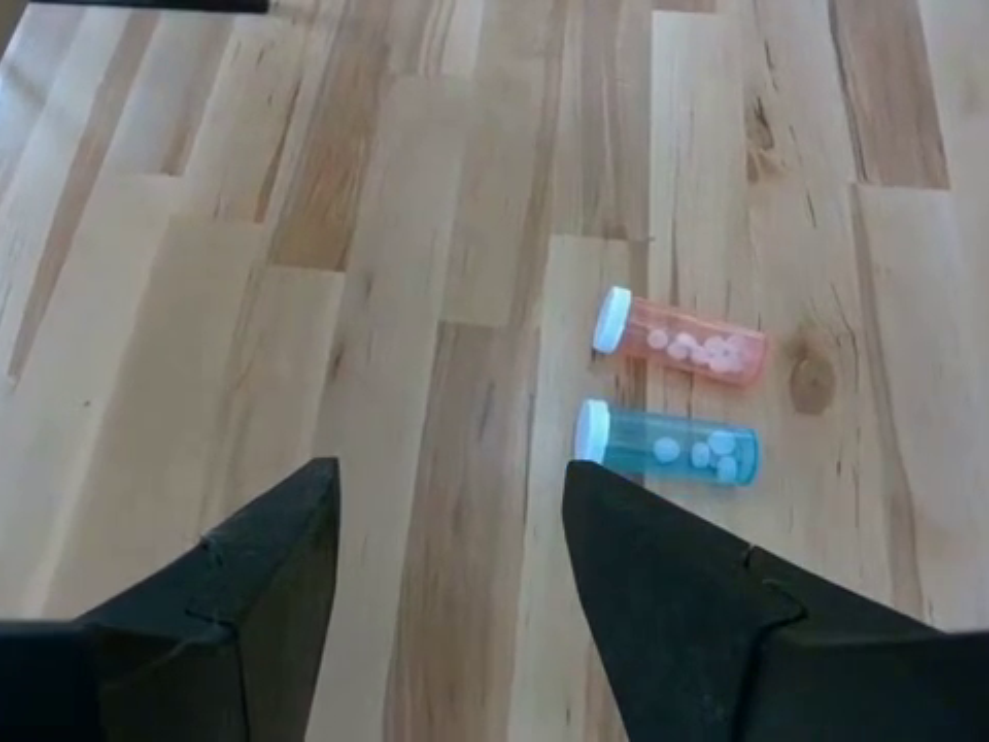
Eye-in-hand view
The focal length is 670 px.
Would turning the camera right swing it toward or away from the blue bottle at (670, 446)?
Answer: toward
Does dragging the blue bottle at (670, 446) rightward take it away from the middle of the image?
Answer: yes
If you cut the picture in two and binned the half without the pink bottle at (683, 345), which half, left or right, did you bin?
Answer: left
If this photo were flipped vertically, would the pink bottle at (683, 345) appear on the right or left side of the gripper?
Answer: right
